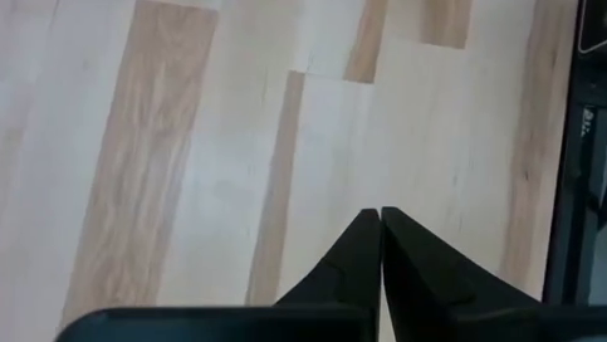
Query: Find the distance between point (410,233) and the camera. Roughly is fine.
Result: 9 cm.
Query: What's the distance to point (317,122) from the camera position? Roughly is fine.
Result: 21 cm.
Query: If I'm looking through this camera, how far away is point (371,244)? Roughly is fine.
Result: 8 cm.
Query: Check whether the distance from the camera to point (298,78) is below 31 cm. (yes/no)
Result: Yes.
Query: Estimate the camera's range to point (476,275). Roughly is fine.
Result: 7 cm.
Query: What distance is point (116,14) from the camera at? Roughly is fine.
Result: 23 cm.
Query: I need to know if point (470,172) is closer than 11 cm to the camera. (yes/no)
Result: No.
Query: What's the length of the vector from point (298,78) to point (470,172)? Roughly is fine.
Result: 10 cm.
